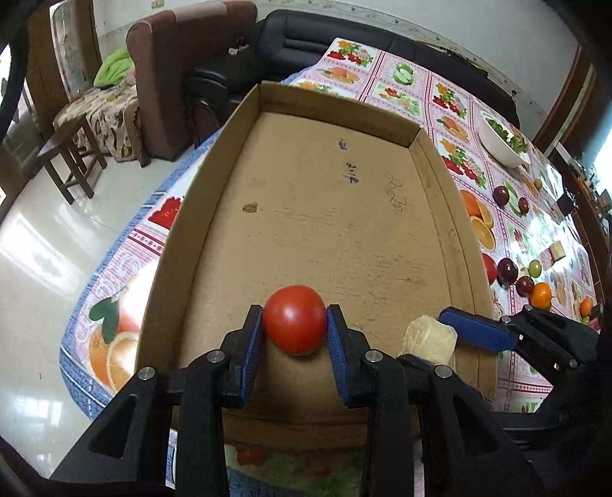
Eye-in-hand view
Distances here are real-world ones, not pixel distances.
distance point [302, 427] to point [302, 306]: 2.6 inches
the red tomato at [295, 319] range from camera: 4.0 inches
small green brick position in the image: Can't see any small green brick
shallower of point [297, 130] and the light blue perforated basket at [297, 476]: Not in view
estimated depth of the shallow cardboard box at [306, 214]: 6.5 inches
